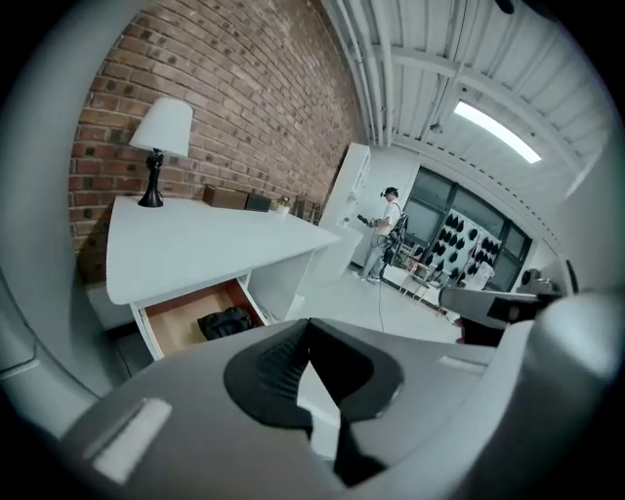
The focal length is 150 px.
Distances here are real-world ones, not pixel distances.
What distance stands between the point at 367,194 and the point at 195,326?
127.57 inches

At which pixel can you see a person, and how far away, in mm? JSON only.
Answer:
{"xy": [388, 224], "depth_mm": 2122}

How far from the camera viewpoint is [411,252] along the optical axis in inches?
115.72

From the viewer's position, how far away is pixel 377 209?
9.369 feet

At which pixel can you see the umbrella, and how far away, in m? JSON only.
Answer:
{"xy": [226, 321], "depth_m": 0.327}

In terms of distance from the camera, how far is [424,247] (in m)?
2.80

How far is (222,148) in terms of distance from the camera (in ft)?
1.95

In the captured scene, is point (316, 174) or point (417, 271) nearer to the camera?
point (316, 174)

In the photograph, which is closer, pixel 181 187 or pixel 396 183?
pixel 181 187

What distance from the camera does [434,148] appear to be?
6.975 feet

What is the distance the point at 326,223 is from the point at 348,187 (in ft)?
1.93

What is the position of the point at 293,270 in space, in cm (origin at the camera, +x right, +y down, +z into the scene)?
(-12.5, 14.7, 96.8)

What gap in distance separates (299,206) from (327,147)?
0.76 meters

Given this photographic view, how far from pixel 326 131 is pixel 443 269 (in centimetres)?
357.5

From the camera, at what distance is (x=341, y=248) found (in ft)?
6.84

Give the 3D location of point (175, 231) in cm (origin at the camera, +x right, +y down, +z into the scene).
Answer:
(-34.6, -4.1, 29.2)

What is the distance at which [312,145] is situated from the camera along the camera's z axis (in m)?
1.20

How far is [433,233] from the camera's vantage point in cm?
268.2

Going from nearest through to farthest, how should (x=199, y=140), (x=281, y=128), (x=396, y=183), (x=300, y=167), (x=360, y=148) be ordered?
(x=199, y=140) → (x=281, y=128) → (x=300, y=167) → (x=360, y=148) → (x=396, y=183)
